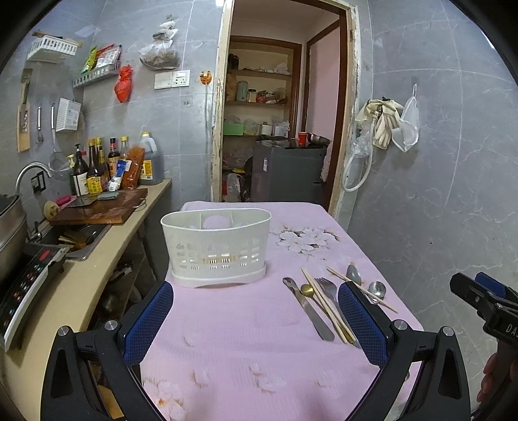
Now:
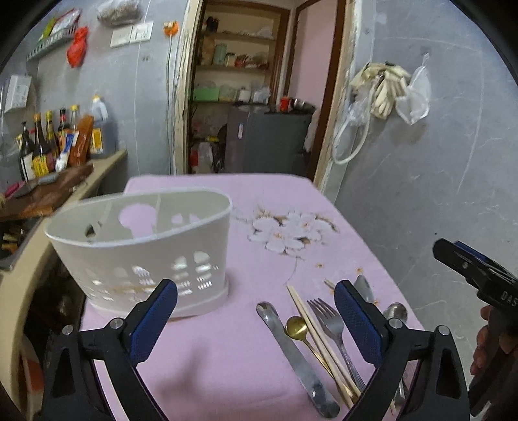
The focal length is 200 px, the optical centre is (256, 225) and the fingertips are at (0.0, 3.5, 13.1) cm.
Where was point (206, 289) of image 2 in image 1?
[255, 263]
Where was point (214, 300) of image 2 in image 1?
[257, 273]
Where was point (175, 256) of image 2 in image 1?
[242, 239]
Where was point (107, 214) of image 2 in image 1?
[199, 218]
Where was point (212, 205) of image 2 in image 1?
[259, 216]
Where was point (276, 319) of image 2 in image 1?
[295, 286]
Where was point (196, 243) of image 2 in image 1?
[254, 232]
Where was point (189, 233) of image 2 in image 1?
[250, 227]
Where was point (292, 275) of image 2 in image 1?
[305, 263]
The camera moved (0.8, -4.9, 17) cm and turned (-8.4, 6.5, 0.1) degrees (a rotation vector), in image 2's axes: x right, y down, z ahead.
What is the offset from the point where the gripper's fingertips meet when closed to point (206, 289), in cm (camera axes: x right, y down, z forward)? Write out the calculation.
Match in image 1: (255, 263)
Lens distortion: small
With the camera's turn undone = (255, 263) rotated by (8.4, -6.5, -0.1) degrees = (232, 233)
Disparity in y = 233 - 289 = -56 px
Pixels from centre = 233 - 225 = 8 px
Depth = (focal length · move down - pixels from centre · move ahead) / disparity = (200 · (-4.9) - 8 · 17) / (-56) = (-980 - 136) / (-56) = -1116 / (-56) = 19.9 cm
Right of the camera ≈ -5.3 cm
Down from the camera ≈ 6.8 cm
From the fingertips = (right, down, depth) - fingertips = (-5.3, 6.8, 19.9) - (0.0, 3.5, 13.1) = (-5.3, 3.3, 6.8) cm
Between the fingers? no
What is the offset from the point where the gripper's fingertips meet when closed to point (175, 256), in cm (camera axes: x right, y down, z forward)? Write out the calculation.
Match in image 1: (242, 239)
Lens distortion: too large to triangulate
Depth ≈ 14.8 cm
Right of the camera ≈ -6.4 cm
Down from the camera ≈ 2.5 cm
From the fingertips = (right, down, depth) - fingertips = (-6.4, 2.5, 14.8) - (0.0, 3.5, 13.1) = (-6.4, -1.0, 1.7) cm
Between the fingers? no
